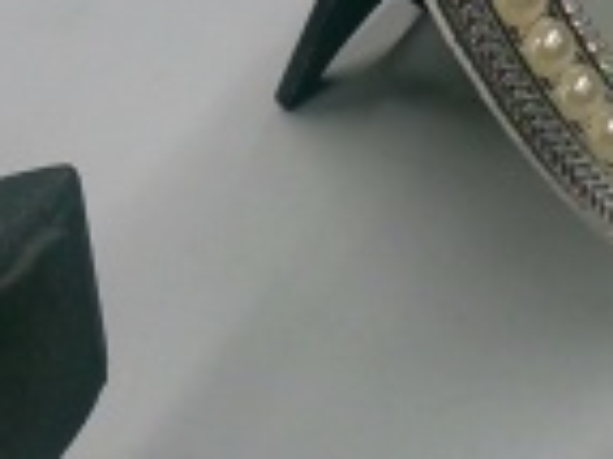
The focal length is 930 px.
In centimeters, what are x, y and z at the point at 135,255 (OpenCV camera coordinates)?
(-3.7, 0.6, 21.5)

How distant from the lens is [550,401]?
0.17m

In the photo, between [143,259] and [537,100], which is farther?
[143,259]

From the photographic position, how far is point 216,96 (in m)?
0.24

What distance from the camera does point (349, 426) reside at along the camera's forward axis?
0.17 m

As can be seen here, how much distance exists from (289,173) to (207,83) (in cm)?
4.2

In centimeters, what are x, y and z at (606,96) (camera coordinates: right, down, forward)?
(4.0, -1.8, 12.1)

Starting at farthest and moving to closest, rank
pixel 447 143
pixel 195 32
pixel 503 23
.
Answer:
1. pixel 195 32
2. pixel 447 143
3. pixel 503 23

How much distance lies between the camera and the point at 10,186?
0.09m

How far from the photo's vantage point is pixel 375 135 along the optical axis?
0.724 feet

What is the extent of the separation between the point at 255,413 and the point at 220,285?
0.03 metres

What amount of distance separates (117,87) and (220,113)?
33mm

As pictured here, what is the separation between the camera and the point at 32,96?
25.9 cm

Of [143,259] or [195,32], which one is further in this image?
[195,32]

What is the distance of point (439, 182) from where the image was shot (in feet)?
0.68

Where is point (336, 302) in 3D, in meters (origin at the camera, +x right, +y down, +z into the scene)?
(0.007, 0.015, 0.193)

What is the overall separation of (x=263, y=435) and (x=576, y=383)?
0.195 feet

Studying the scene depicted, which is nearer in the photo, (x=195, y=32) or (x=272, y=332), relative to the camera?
(x=272, y=332)

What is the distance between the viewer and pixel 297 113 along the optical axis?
231 mm

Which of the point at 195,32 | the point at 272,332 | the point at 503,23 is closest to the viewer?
the point at 503,23

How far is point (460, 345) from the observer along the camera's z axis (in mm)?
179

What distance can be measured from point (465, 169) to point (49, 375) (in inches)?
5.38

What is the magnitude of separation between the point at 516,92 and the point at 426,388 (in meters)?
0.08
